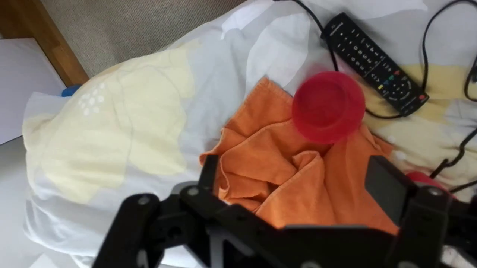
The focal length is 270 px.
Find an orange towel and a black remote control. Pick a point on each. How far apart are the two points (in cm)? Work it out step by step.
Orange towel: at (275, 156), depth: about 49.5 cm
Black remote control: at (375, 63), depth: about 44.4 cm
Gap in the image plane: about 21.9 cm
Depth gap = 49.5 - 44.4 = 5.1 cm
Distance = sqrt(gap in the image plane^2 + depth gap^2) = sqrt(21.9^2 + 5.1^2) = 22.5 cm
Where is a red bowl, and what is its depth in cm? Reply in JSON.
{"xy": [327, 107], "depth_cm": 48.6}
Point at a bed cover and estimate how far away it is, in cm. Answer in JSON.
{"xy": [149, 122], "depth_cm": 50.2}
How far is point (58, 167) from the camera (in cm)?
51.5
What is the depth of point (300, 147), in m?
0.506
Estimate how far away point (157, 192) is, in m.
0.545
